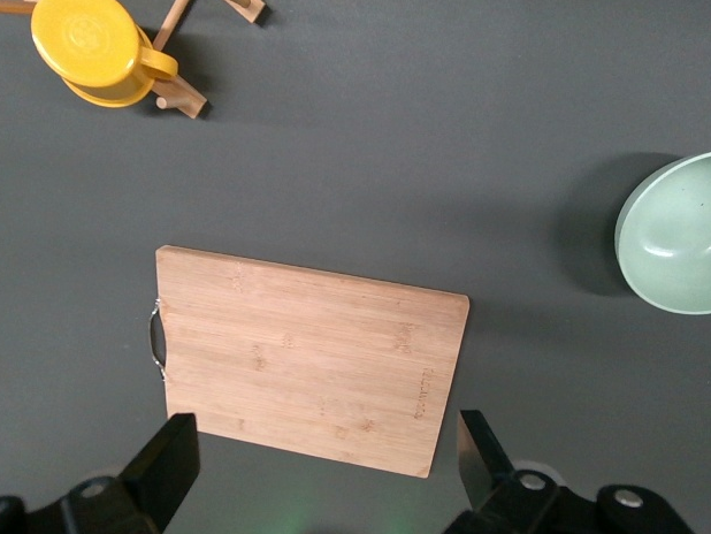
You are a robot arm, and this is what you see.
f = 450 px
How much distance separates the camera from the yellow cup at pixel (96, 48)?
0.317 meters.
Give me the depth of the spot at (663, 89).
0.360 meters.
Tell me the distance from the viewpoint to the spot at (417, 114).
0.396 meters.
Can you see whether the spot at (21, 300) or the mint-green bowl at pixel (677, 233) is farther from the camera?
The spot at (21, 300).
How far away does the spot at (613, 82) sit from the point where this was shot?
0.363 meters.
the depth at the spot at (376, 191)?
0.426 meters.
What's the z-distance of the spot at (327, 360) from the camera?
0.485 meters.
